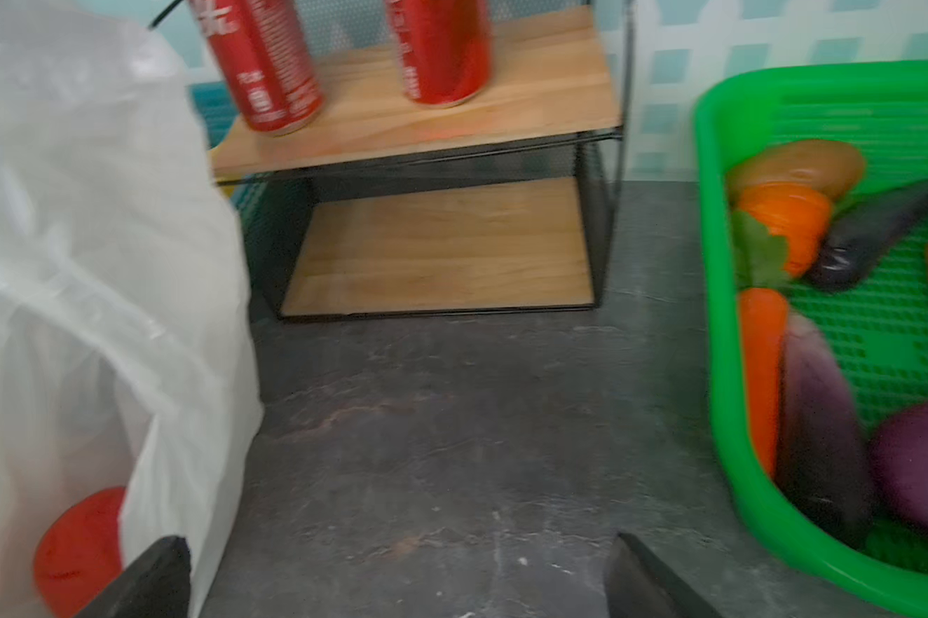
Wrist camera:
On which side of the green basket seen at <711, 263> does the gripper appear in the picture, right or left?
Answer:
Left
Would moving the red tomato seen at <77, 554> left or right bring it to the horizontal centre of the image?
Answer:
Right
Does the eggplant lie within 0.4 m of the gripper's fingertips in a direct line?
Answer:
Yes
To be placed on the red tomato seen at <77, 554>, does the eggplant have to go down or up in the frame?
Answer:
Down
After the gripper moves 0.3 m in its pointing direction, are the fingertips beyond the point level with the green basket seen at <711, 263>?
Answer:
Yes
Take the green basket seen at <711, 263> as the reference point: in the frame, is the red tomato seen at <77, 554> up or down from it?
Answer:
Down
